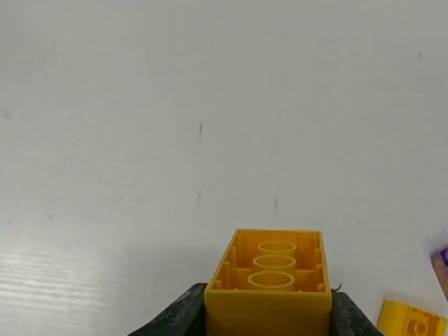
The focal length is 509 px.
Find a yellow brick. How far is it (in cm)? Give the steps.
Location: (266, 296)
Edge pixels: (206, 295), (329, 297)
Apparent size = sqrt((329 - 206)**2 + (297 - 295)**2) = 123 px
True size ~ 3.1 cm
Distance = focal length * true size / apparent size = 509 * 3.1 / 123 = 12.8 cm
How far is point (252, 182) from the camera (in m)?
0.42
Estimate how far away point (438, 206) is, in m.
0.47
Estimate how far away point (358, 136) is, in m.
0.46
